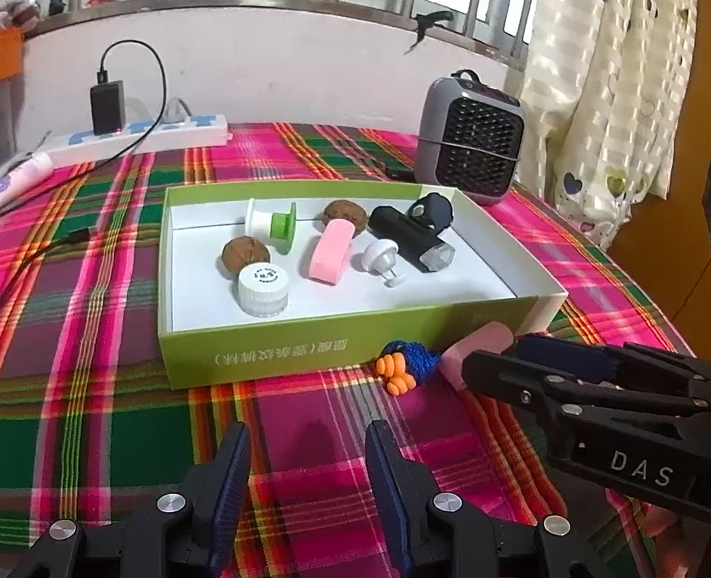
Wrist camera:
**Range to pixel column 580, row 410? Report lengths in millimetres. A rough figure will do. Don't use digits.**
ninety-two millimetres

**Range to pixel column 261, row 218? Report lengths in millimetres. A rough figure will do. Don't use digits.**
two hundred twenty-eight millimetres

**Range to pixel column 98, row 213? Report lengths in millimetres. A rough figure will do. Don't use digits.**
two hundred fifty-two millimetres

